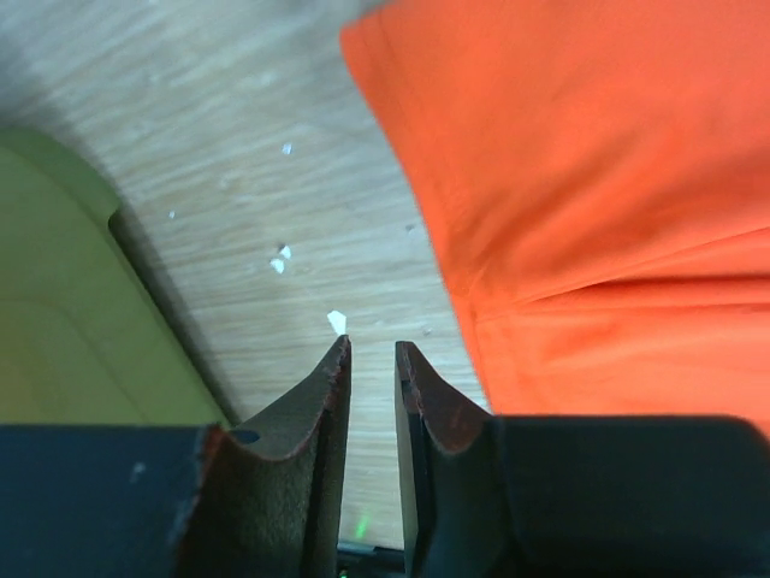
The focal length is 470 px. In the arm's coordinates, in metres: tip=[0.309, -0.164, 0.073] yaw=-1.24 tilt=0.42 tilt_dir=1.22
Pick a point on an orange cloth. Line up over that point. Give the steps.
Orange cloth: pixel (578, 181)
Where the gripper would land: (426, 251)
Gap right in the image ~ 0.052 m
Gap up in the image ~ 0.039 m
Image right, in the arm's axes = (cos(yaw), sin(yaw)) = (cos(-1.24), sin(-1.24)) = (0.325, -0.946)
Image up, in the arm's axes = (-sin(yaw), cos(yaw)) = (0.946, 0.325)
Move = gap right * image right + gap up * image up = 0.052 * (0.325, -0.946) + 0.039 * (0.946, 0.325) = (0.054, -0.037) m
New position = tip + move = (0.309, -0.164) + (0.054, -0.037) = (0.363, -0.201) m
Length of the move = sqrt(0.054**2 + (-0.037)**2) = 0.065 m
Lined up to begin with (within 0.02 m)? 0.065 >= 0.02, so no
